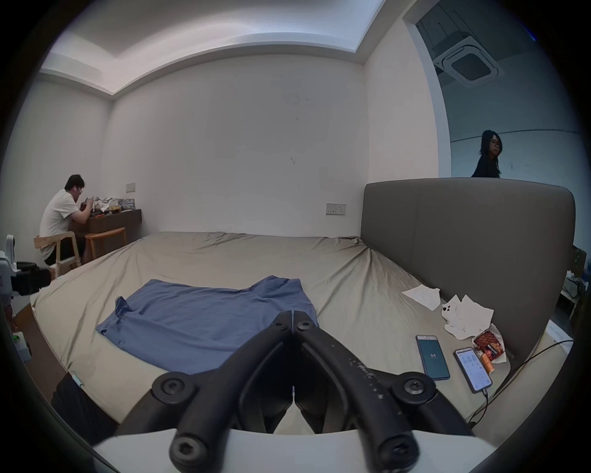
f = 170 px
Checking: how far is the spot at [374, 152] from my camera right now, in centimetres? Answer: 128.6 cm.
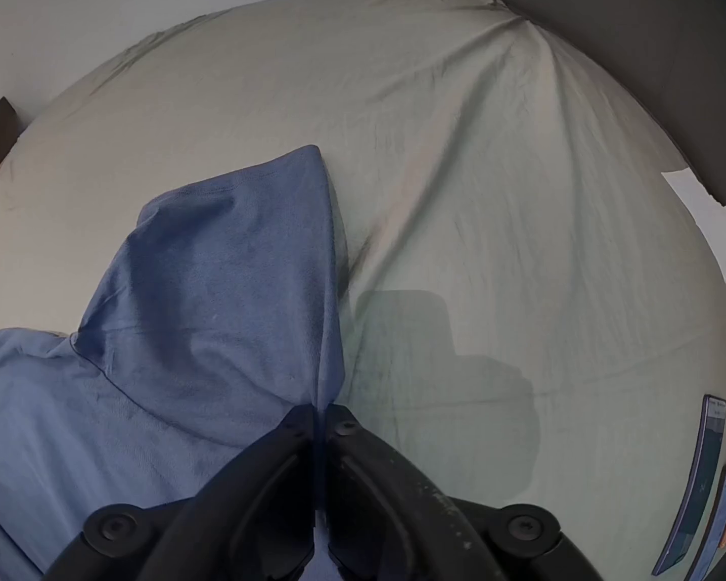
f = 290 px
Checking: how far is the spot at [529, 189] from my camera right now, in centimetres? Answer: 19.7 cm.
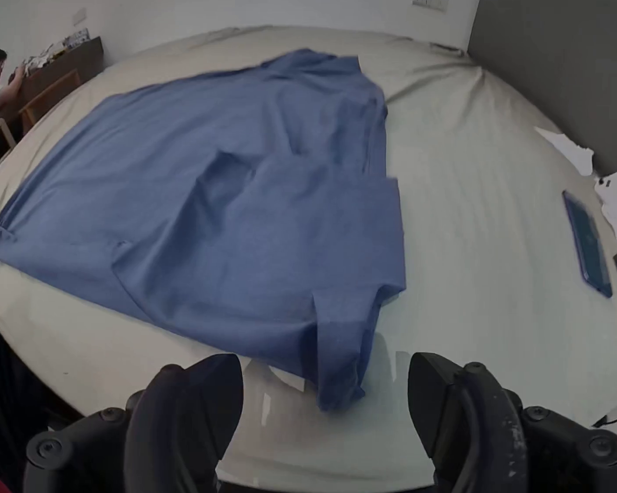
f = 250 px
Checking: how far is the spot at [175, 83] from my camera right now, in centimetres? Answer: 43.3 cm.
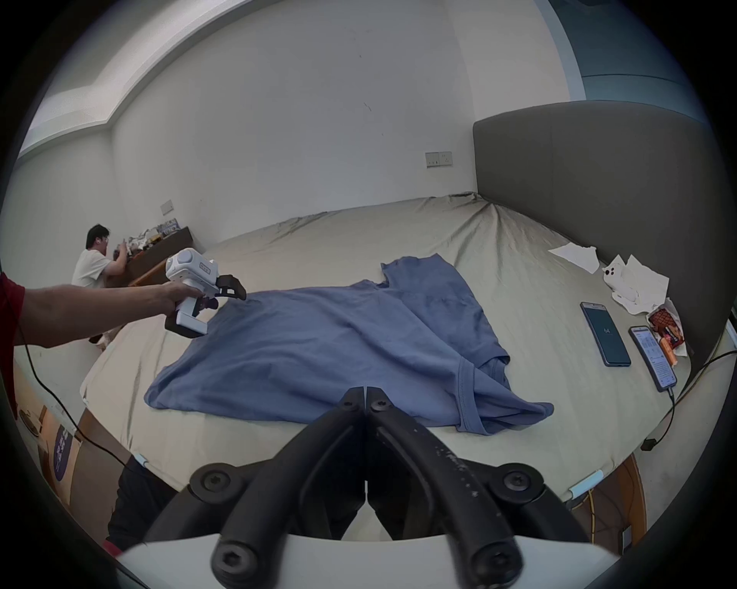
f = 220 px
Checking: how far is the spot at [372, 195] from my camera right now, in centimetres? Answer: 131.8 cm.
